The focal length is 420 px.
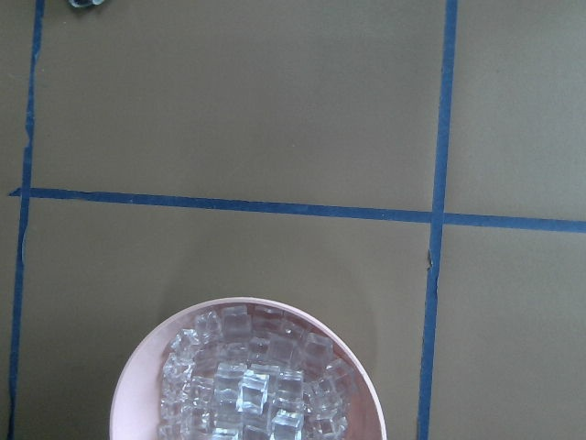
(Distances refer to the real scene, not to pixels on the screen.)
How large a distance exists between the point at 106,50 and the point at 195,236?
20.5cm

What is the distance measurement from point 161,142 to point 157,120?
0.86 inches

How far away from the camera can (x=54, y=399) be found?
0.424 metres

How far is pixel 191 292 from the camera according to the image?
0.408 meters

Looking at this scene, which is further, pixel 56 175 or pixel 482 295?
pixel 56 175

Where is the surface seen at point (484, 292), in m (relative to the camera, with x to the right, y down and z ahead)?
(0.168, 0.066, 0.374)

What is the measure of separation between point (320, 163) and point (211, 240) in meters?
0.127

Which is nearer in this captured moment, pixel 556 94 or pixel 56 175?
pixel 556 94

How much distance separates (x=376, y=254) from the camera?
38.5 centimetres

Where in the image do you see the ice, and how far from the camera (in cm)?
[248, 386], 34.5 cm

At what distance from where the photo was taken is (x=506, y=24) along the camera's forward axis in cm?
37.3

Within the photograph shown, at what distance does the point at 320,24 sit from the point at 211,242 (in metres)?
0.229

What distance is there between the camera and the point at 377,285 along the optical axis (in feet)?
1.263

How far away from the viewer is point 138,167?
415 mm

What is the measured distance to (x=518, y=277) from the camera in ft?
1.216

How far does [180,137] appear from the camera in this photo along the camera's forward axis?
41.0 cm

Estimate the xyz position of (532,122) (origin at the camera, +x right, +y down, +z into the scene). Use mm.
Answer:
(209, -84, 370)

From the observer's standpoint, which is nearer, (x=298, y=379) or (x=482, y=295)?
(x=298, y=379)
